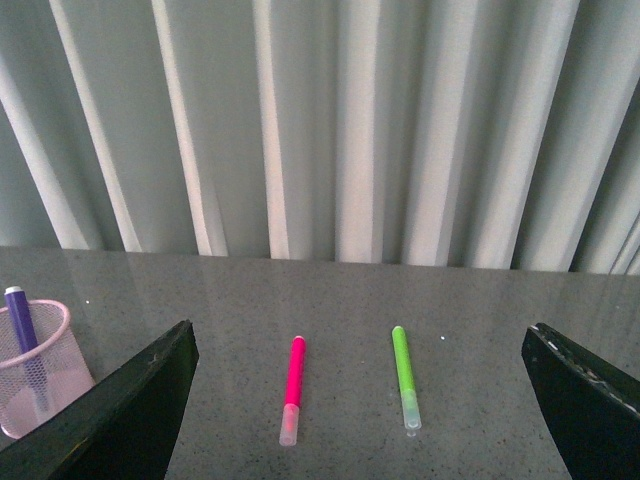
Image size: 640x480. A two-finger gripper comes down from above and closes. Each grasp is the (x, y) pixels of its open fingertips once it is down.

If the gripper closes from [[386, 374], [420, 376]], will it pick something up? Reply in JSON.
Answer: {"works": true}

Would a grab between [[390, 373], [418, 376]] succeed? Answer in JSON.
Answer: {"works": true}

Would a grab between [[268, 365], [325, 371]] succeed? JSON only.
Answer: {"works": true}

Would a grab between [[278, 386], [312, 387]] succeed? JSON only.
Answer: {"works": true}

